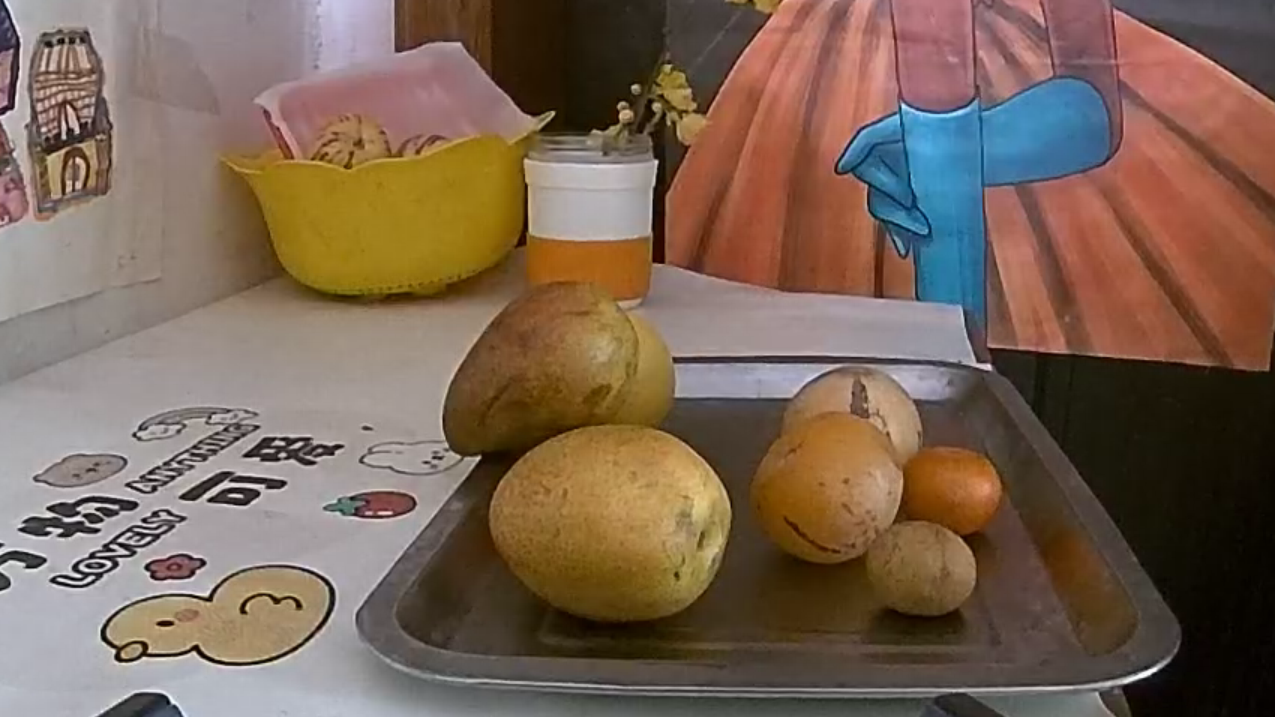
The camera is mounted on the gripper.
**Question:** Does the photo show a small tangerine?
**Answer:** Yes

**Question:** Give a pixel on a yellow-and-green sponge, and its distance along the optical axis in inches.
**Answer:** No yellow-and-green sponge in view, so I can't say.

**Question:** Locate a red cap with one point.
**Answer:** I don't see any red cap in this image.

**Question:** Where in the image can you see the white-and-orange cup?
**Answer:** (593, 227)

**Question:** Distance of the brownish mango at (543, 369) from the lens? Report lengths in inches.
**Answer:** Estimated at 14.5 inches.

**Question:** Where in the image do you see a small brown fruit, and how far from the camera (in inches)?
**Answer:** (923, 567), 11.0 inches

